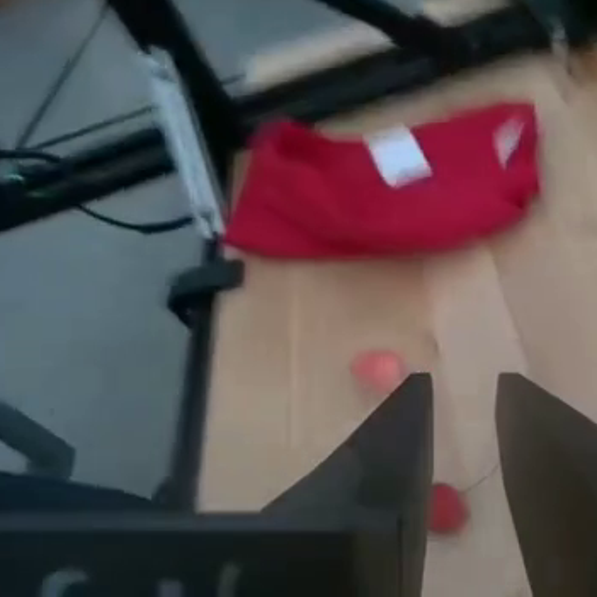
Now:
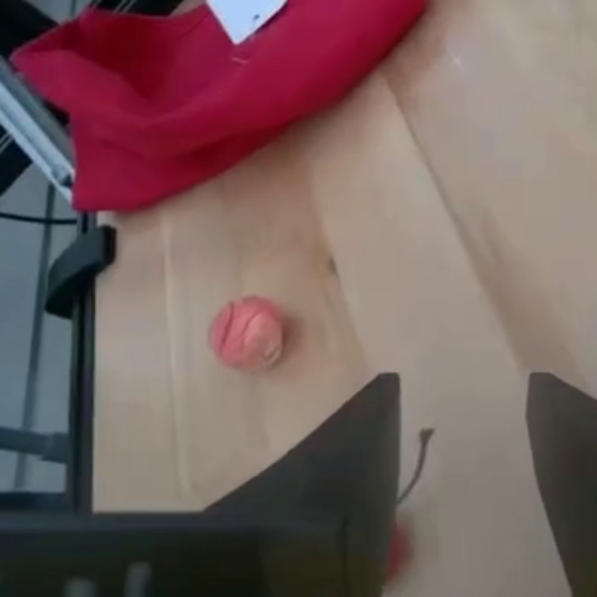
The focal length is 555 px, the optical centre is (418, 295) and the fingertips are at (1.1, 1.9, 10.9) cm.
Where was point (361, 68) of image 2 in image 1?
[476, 235]
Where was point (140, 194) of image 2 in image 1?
[284, 250]
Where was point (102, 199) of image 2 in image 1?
[253, 244]
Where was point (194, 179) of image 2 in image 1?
[333, 255]
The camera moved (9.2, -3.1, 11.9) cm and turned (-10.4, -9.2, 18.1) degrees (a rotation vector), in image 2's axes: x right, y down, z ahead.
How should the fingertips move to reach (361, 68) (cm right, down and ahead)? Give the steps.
Same point in image 1: (476, 235)
Lens distortion: small
Without the rotation = (476, 235) rotated by (10.4, 9.2, -18.1) degrees = (532, 97)
Parallax in x = 532 - 361 = 171 px
Pixels from centre = 532 - 418 = 114 px
Depth = (focal length * move right - pixels from centre * move ahead) / parallax = (555 * 9.2 - 114 * 11.9) / 171 = (5106 - 1356.6) / 171 = 3749.4 / 171 = 21.9 cm
Right of the camera = (x - centre x) * depth / focal length = (361 - 418) * 21.9 / 555 = -2.2 cm
Down from the camera = (y - centre y) * depth / focal length = (68 - 295) * 21.9 / 555 = -9.0 cm
From the fingertips = (right, down, depth) - fingertips = (-2.2, -9.0, 21.9) - (1.1, 1.9, 10.9) = (-3.3, -10.9, 11.0) cm
Between the fingers? no
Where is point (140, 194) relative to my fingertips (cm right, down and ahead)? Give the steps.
Same point in image 1: (284, 250)
Lens distortion: small
Without the rotation = (284, 250) rotated by (10.4, 9.2, -18.1) degrees = (349, 181)
Parallax in x = 349 - 140 = 209 px
Pixels from centre = 349 - 418 = -69 px
Depth = (focal length * move right - pixels from centre * move ahead) / parallax = (555 * 9.2 - (-69) * 11.9) / 209 = (5106 - (-821.1)) / 209 = 5927.1 / 209 = 28.4 cm
Right of the camera: about -14.4 cm
Down from the camera: about -5.2 cm
From the fingertips = (right, down, depth) - fingertips = (-14.4, -5.2, 28.4) - (1.1, 1.9, 10.9) = (-15.5, -7.1, 17.5) cm
Between the fingers? no
